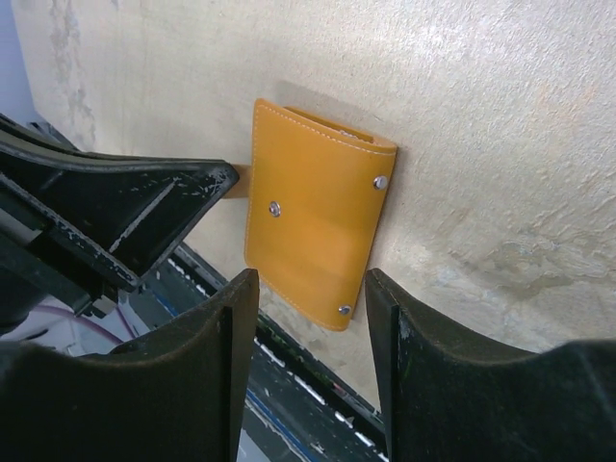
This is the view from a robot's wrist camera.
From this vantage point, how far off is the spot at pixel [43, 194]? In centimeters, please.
Around 16.8 cm.
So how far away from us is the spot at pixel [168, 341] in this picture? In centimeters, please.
Roughly 7.8 cm.
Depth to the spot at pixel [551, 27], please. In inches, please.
I'd estimate 4.5 in.
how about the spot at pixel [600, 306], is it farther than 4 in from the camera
yes
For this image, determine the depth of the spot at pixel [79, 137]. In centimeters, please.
Somewhere near 46.0 cm.
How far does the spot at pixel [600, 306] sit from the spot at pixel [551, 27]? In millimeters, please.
The distance is about 92 mm.
